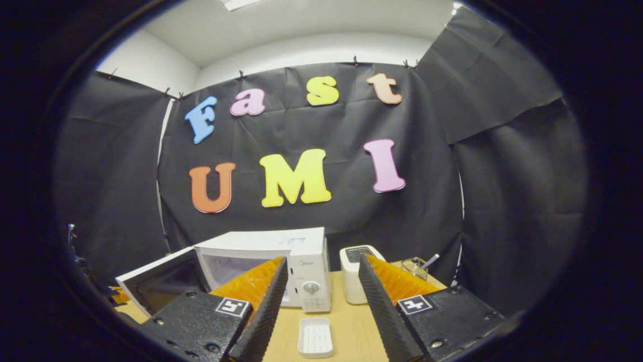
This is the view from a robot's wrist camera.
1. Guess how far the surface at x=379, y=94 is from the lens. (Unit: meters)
0.966 m
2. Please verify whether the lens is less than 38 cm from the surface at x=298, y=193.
no
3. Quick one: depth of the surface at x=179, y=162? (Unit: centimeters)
82.6 cm
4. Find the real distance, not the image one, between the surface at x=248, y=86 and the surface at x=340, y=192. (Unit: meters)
1.003 m
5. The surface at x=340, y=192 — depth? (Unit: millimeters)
889 mm
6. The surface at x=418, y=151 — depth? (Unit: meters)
0.900 m
